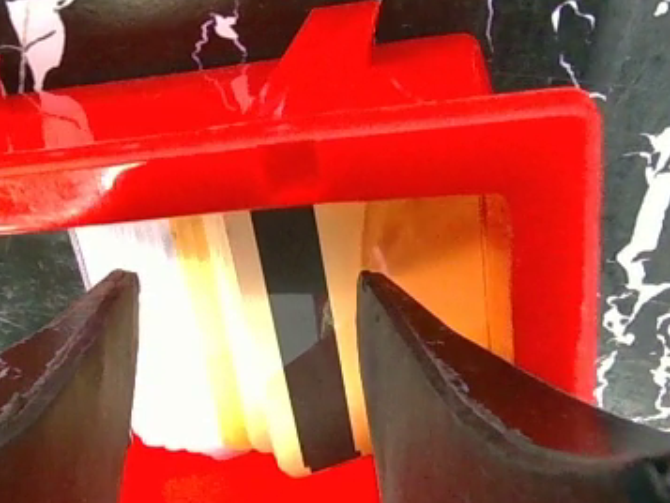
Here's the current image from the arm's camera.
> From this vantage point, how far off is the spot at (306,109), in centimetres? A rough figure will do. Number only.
11
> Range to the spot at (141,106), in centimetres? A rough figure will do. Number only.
14
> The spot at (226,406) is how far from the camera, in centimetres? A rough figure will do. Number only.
18
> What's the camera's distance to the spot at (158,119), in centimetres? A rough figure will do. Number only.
13
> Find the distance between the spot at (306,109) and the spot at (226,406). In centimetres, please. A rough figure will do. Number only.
10
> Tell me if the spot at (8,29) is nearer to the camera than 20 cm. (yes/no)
Yes
